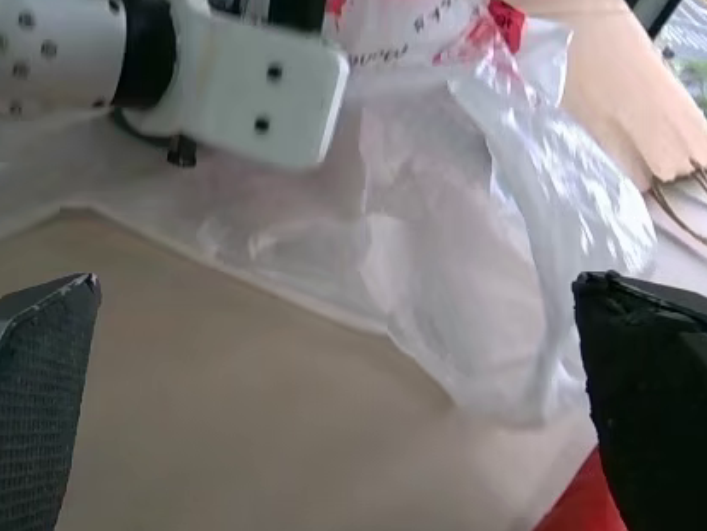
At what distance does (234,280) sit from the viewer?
0.288m

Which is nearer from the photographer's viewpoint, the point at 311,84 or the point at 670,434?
the point at 670,434

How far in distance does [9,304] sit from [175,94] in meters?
0.181

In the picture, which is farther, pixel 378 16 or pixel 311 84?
pixel 378 16

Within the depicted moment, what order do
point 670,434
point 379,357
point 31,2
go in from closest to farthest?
1. point 670,434
2. point 31,2
3. point 379,357

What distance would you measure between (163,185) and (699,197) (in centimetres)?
43.6

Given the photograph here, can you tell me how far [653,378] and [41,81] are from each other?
0.685 ft

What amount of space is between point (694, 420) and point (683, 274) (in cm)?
43.4

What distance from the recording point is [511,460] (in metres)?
0.284

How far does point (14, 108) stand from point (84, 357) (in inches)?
6.52

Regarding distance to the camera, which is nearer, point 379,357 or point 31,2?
point 31,2

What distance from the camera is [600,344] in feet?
0.315

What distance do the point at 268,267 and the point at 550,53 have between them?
24.7 cm

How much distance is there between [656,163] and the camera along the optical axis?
1.696 ft

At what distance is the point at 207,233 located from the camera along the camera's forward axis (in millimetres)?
294

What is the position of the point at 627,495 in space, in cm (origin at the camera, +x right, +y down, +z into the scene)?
(3.3, 2.8, 8.6)

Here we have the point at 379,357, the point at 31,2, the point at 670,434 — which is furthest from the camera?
the point at 379,357

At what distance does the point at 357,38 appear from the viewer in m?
0.327

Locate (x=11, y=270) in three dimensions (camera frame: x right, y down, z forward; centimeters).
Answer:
(-12.9, 0.2, 24.0)

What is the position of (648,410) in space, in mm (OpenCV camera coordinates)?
(34, 17, 83)

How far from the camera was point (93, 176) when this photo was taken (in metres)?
0.289

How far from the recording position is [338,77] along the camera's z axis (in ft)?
0.774

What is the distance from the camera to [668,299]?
0.087m
